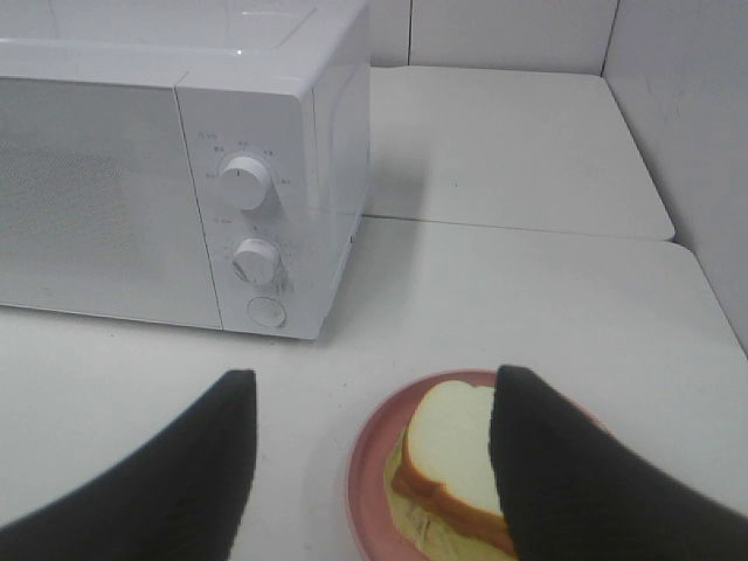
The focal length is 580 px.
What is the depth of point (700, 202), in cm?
69.2
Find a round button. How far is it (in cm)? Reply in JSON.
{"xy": [246, 175], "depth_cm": 42.8}
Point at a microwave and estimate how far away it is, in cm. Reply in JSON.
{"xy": [185, 139], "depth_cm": 43.9}
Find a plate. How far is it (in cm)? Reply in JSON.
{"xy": [380, 542], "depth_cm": 39.1}
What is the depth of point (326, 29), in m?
0.530
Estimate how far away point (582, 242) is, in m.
0.704
